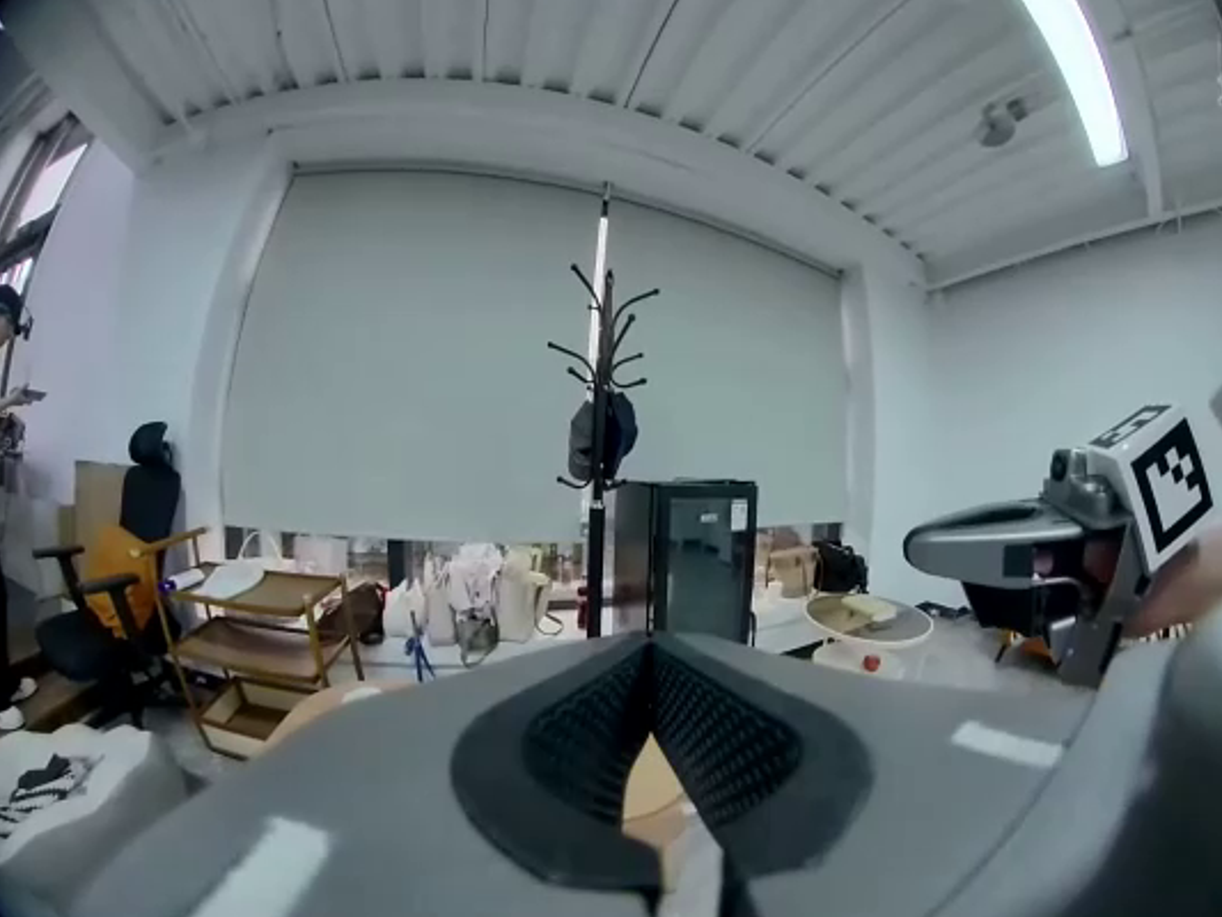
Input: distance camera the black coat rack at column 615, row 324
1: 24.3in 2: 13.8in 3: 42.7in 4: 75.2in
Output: 3
